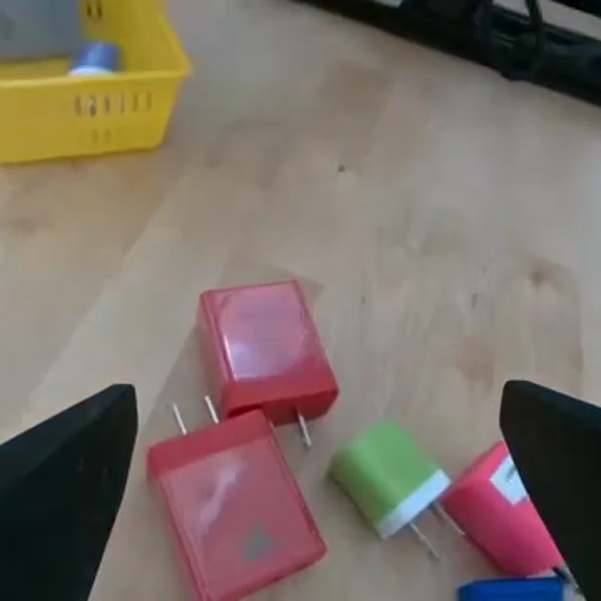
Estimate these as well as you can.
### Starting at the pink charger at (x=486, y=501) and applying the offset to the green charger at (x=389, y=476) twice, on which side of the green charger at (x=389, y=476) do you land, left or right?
left

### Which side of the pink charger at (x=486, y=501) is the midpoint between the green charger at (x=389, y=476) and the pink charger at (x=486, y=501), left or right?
left

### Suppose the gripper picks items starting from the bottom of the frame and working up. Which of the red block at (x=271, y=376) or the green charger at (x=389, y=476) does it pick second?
the red block

